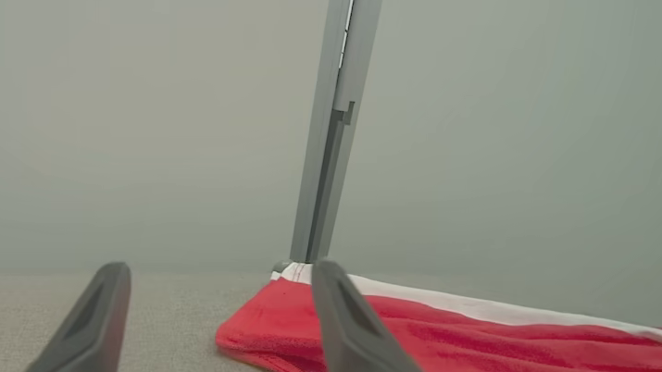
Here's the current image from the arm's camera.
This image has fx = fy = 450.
Distance of pixel (173,42) from the lens?
1: 0.394 m
2: 1.287 m
3: 0.584 m
4: 0.867 m
3
the depth at pixel (220,99)?
1: 0.155 m
2: 0.628 m
3: 0.312 m
2
Pixel (173,42) is how far from pixel (220,99)?
1: 0.096 m
2: 0.062 m
1
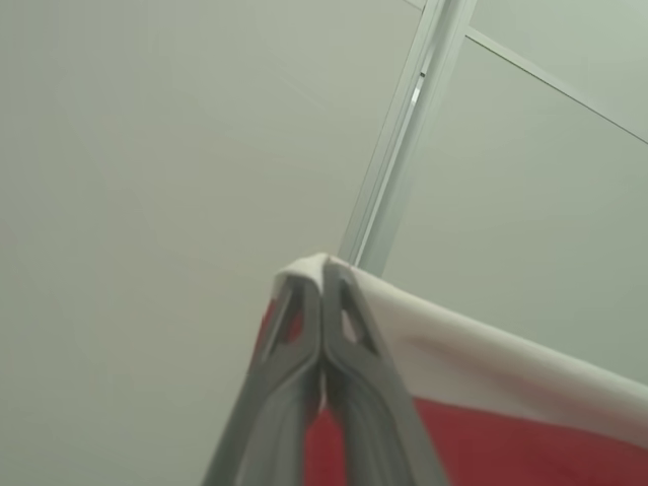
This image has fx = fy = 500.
Distance of pixel (181,470) from the lens?
1: 0.631 m
2: 0.443 m
1
the depth at pixel (299,250)?
1: 0.468 m
2: 0.322 m
3: 0.681 m
3
Pixel (473,257) is how far from pixel (46,408)?
1: 0.594 m
2: 0.322 m
1
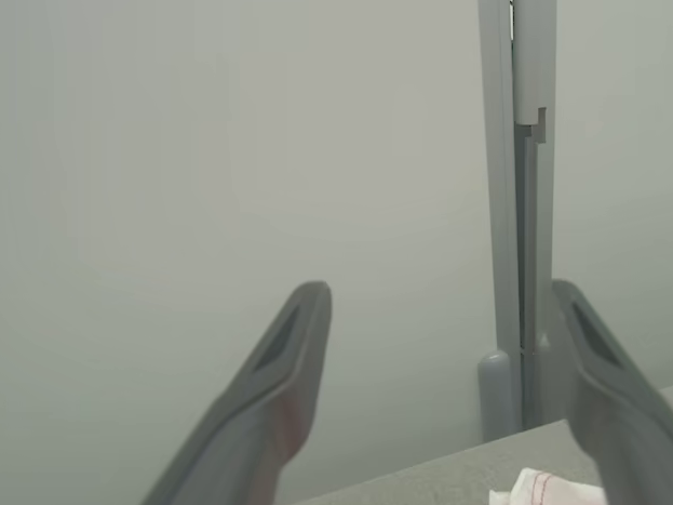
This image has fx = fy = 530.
Distance of the grey upright post at (519,114) from the lens?
1: 0.476 m
2: 0.307 m
3: 0.737 m
1
the depth at pixel (663,217)?
1: 0.524 m
2: 0.898 m
3: 0.306 m
1
The grey upright post at (519,114) is how far from pixel (582,369)?
1: 1.753 m
2: 0.885 m
3: 0.226 m
4: 0.447 m
4
